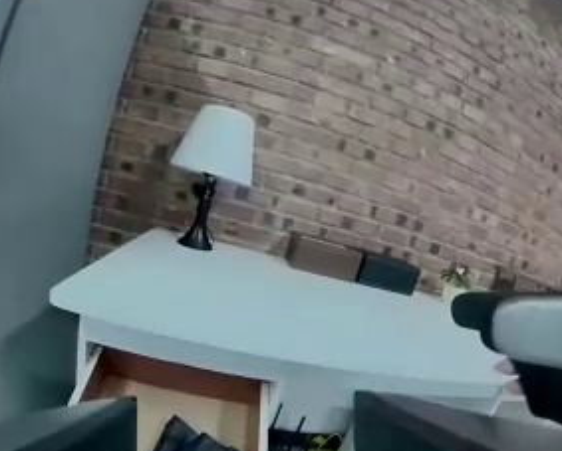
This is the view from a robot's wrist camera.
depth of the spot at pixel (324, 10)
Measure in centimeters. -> It's 91.1 cm away.
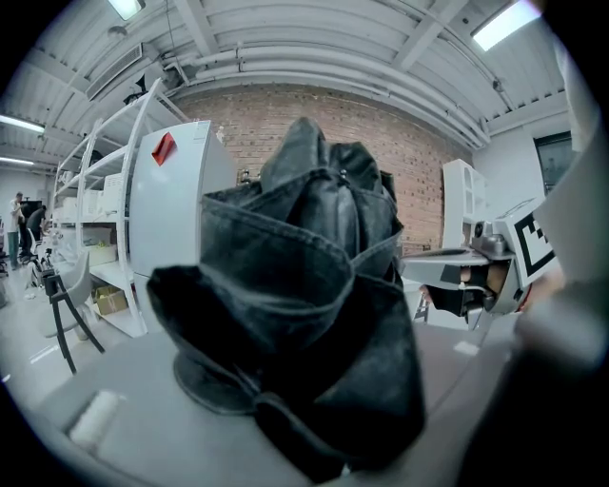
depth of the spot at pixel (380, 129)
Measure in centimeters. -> It's 123.1 cm away.
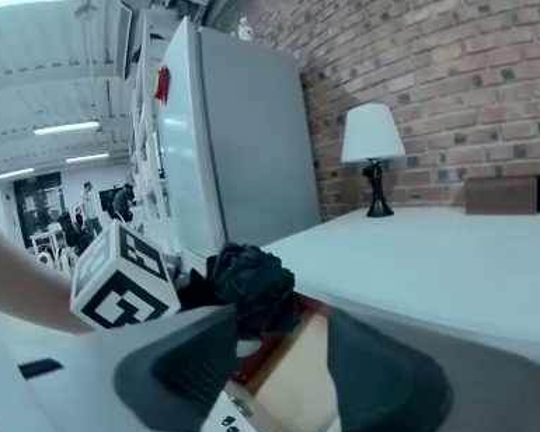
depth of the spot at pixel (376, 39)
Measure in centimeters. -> It's 62.8 cm away.
